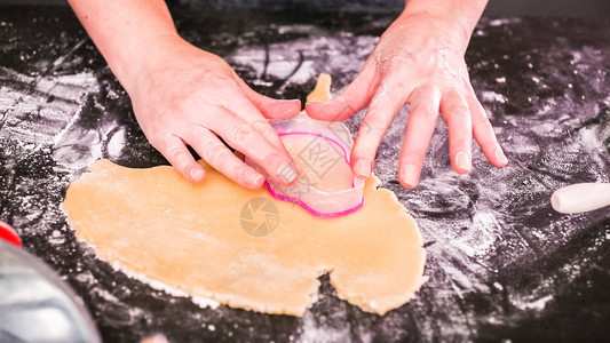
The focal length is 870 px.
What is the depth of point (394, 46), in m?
0.807
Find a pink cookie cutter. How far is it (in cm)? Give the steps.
Location: (310, 191)
Opposite edges: (306, 116), (332, 216)
Apparent span = sqrt((332 - 306)^2 + (216 - 116)^2) = 103 px
True span ≈ 8.8 cm
Depth = focal length * true span / apparent span = 870 * 8.8 / 103 = 74.3 cm
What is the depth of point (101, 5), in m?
0.834
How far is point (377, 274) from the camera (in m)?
0.682
